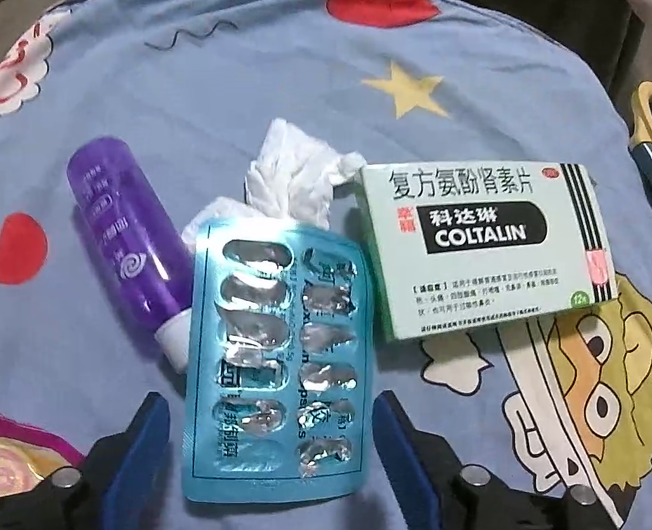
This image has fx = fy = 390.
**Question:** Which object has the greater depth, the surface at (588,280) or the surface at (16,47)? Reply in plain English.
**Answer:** I'd go with the surface at (16,47).

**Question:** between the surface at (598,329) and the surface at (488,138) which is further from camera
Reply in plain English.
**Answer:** The surface at (488,138) lies farther out.

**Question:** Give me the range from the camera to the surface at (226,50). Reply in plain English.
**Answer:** Its depth is about 21.7 cm.

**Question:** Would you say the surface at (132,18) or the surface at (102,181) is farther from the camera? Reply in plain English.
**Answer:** It's the surface at (132,18).

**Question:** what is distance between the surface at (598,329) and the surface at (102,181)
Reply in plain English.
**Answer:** Roughly 24.7 cm in a straight line.

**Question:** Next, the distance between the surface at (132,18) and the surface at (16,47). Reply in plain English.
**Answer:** They're about 11.3 cm apart.

